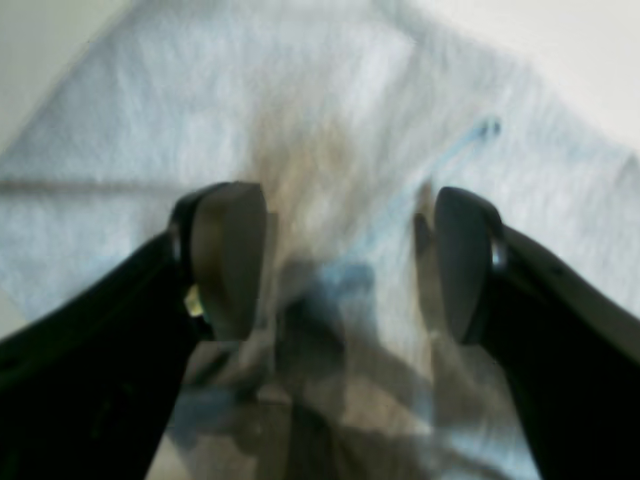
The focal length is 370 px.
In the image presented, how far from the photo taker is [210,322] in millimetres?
91

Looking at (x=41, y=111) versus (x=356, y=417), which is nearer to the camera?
(x=356, y=417)

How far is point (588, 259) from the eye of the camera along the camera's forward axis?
12.2 cm

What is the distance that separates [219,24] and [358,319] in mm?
158

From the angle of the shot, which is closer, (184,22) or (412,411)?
(412,411)

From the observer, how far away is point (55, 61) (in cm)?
22.4

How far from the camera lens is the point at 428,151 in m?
0.144

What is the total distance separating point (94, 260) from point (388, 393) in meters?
0.147

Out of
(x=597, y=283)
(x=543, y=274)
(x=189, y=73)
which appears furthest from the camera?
(x=189, y=73)

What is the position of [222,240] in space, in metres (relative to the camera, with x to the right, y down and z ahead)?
(-0.022, 0.000, 0.085)

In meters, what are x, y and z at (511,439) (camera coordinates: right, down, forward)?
(0.063, 0.065, 0.115)

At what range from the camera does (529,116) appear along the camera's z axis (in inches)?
5.34

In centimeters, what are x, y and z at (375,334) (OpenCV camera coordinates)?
(2.1, 3.5, 13.5)

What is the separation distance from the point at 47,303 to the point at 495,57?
226mm

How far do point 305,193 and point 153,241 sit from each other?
0.249 feet

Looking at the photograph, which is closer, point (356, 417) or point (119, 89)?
point (356, 417)

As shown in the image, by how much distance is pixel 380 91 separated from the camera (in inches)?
6.09

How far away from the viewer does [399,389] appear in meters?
0.128

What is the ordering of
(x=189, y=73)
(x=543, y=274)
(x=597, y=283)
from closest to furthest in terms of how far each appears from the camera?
1. (x=543, y=274)
2. (x=597, y=283)
3. (x=189, y=73)

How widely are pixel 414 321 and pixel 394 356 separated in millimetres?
15

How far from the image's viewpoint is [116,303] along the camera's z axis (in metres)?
0.070

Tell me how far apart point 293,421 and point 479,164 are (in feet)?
0.406

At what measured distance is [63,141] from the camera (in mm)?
200
